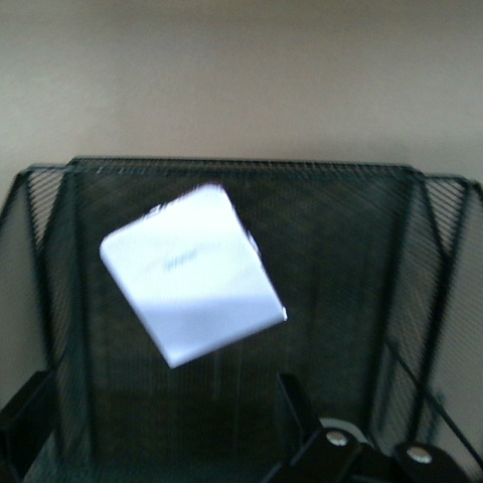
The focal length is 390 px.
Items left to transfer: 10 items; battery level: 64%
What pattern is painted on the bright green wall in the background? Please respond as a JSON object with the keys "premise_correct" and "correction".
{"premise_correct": false, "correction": "The background wall is a plain beige-grey, not bright green, and no painted pattern is visible."}
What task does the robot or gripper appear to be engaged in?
Moving a pale object into or out of a mesh container
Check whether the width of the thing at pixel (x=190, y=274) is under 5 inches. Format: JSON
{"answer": true}
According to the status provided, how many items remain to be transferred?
10 items
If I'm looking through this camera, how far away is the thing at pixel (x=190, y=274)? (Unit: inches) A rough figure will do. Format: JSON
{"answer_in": 8}
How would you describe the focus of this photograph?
Soft and somewhat blurred
